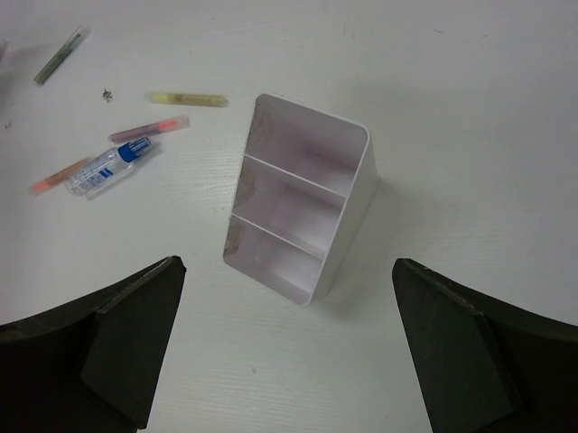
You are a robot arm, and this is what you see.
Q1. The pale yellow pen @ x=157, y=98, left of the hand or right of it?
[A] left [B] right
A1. [A] left

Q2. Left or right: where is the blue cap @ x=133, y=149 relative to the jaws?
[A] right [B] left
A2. [B] left

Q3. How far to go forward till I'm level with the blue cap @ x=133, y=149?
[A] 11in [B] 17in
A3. [A] 11in

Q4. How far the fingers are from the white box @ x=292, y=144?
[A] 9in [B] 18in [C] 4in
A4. [A] 9in

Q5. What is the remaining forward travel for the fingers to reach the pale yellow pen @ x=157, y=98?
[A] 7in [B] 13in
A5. [B] 13in

